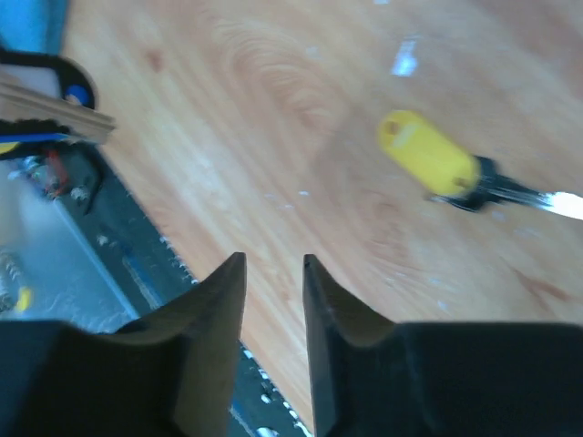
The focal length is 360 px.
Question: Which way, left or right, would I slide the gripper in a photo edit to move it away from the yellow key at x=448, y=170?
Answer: Left.

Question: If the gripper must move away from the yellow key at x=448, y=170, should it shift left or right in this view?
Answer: Left.

